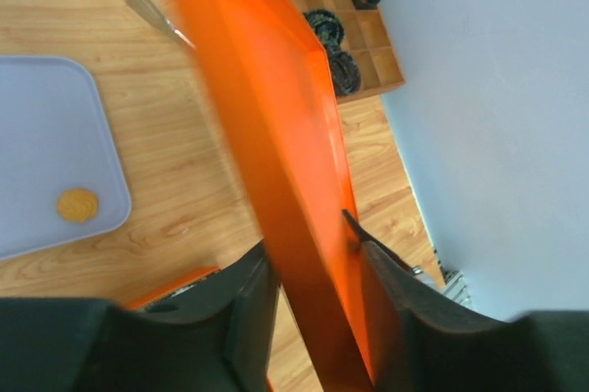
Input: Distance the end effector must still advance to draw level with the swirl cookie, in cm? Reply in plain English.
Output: Along the tool axis, the swirl cookie sits beyond the tool tip by 17.6 centimeters.
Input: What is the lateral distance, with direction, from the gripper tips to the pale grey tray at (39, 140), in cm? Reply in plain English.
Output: Taken left-right from the claw, the pale grey tray is located 33.1 centimeters to the left.
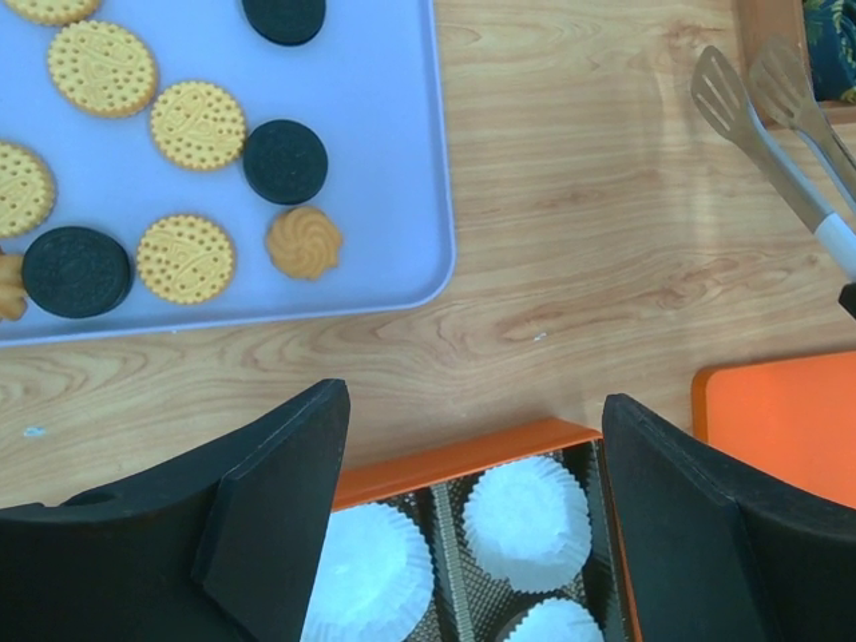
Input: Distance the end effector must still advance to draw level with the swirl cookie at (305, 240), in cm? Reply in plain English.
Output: Along the tool axis, the swirl cookie at (305, 240) sits beyond the tool tip by 16.5 centimeters.
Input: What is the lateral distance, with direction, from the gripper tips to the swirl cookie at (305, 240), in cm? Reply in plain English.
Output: Taken left-right from the claw, the swirl cookie at (305, 240) is located 9.9 centimeters to the left.
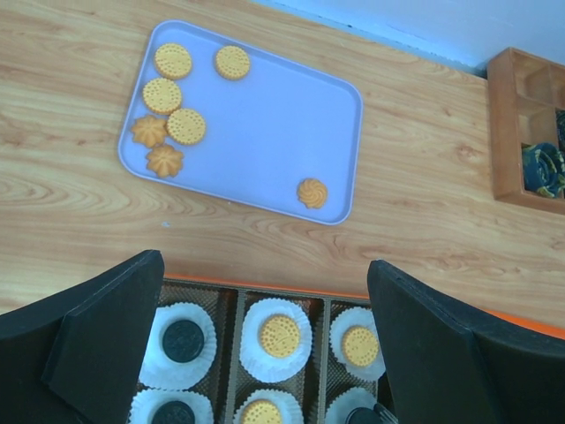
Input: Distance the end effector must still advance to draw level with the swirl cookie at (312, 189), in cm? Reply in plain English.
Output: Along the tool axis, the swirl cookie at (312, 189) sits beyond the tool tip by 27.3 centimeters.
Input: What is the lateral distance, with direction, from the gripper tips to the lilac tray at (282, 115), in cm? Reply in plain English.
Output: Taken left-right from the claw, the lilac tray is located 1.8 centimeters to the right.
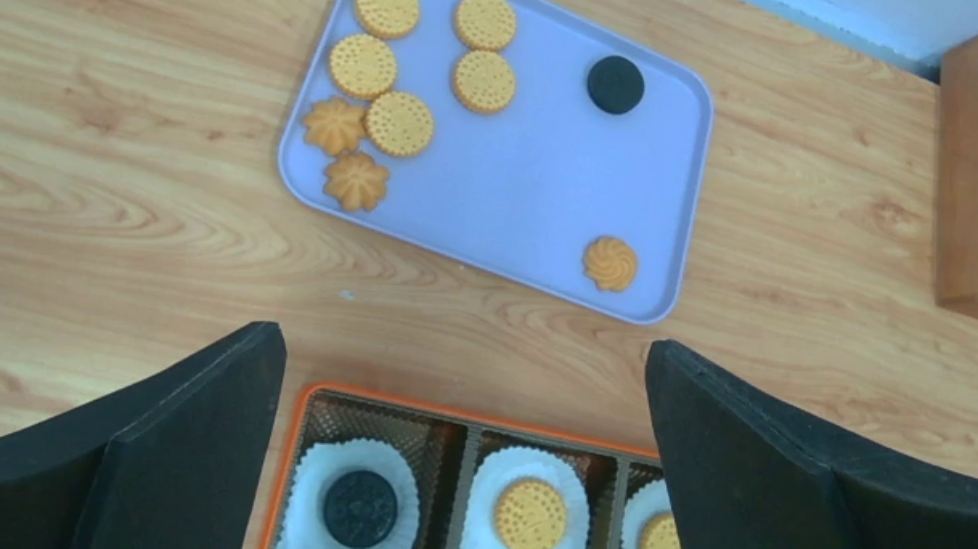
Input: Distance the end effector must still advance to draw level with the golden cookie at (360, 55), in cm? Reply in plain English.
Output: Along the tool axis, the golden cookie at (360, 55) sits beyond the tool tip by 33.8 centimeters.
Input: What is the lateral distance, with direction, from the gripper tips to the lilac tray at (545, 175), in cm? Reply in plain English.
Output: Taken left-right from the claw, the lilac tray is located 5.5 centimeters to the right.
